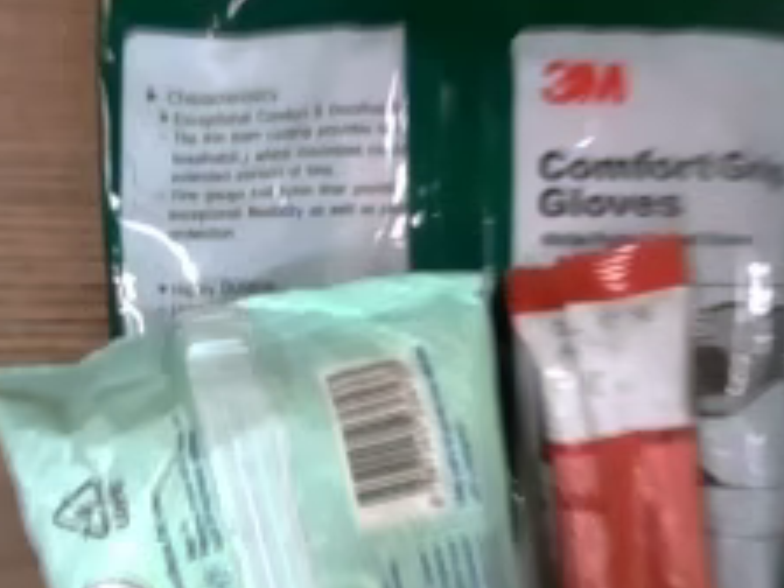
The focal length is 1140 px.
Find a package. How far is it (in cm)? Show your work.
Location: (600, 309)
Opposite edges: (560, 585), (710, 570)
Size in the image = sqrt((710 - 560)^2 + (585 - 570)^2) = 151 px
Physical size ≈ 2.7 cm
Depth = focal length * physical size / size in the image = 1140 * 2.7 / 151 = 20.4 cm
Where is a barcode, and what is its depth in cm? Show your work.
Location: (383, 418)
Opposite edges: (370, 365), (403, 505)
Size in the image = sqrt((403 - 370)^2 + (505 - 365)^2) = 144 px
Physical size ≈ 2.4 cm
Depth = focal length * physical size / size in the image = 1140 * 2.4 / 144 = 19.0 cm
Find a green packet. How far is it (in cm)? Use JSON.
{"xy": [257, 456], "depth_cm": 18.4}
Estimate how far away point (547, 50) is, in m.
0.212
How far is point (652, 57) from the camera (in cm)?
21.6
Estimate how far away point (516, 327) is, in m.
0.210
